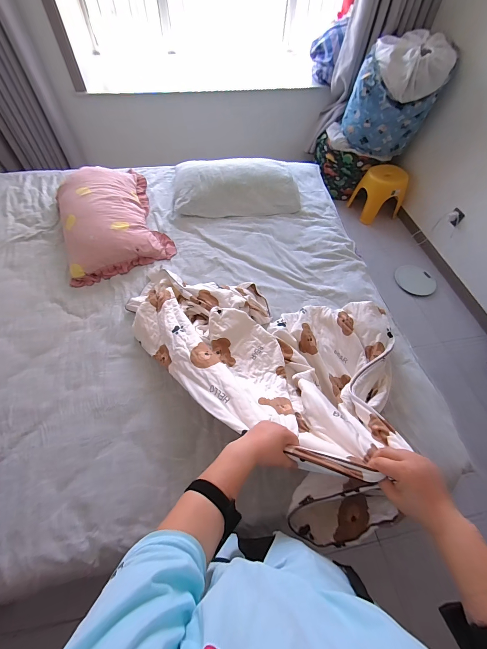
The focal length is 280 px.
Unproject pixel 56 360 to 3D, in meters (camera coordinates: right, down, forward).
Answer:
(-0.671, 0.129, 1.003)

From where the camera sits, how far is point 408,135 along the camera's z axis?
204.9cm

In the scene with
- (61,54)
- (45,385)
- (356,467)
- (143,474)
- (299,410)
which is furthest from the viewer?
(61,54)

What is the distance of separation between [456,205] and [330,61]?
4.744 feet

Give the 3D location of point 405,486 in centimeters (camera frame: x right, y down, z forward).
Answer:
(23.6, 23.6, 40.5)

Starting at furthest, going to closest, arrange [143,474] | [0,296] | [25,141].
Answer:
[25,141] > [0,296] > [143,474]

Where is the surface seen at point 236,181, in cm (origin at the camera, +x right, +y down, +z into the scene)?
(-3.8, -75.2, 147.1)

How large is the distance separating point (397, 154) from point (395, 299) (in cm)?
119.4

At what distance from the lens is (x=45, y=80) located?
5.923 ft

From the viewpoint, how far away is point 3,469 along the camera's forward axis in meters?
0.794

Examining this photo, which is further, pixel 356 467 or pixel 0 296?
pixel 0 296

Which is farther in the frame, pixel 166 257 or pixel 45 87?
pixel 45 87

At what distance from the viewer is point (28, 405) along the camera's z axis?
90.8 centimetres

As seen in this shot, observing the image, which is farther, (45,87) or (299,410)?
(45,87)

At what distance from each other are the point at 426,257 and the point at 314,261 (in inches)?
57.08

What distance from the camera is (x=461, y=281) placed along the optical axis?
202.9 centimetres

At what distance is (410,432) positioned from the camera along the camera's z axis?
0.912m

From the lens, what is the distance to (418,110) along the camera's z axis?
189.9 cm

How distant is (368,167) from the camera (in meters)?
2.266

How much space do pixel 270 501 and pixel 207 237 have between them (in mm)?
1123

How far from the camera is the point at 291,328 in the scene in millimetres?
1026

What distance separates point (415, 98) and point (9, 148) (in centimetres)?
284.0

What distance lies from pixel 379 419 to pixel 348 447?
0.526 feet
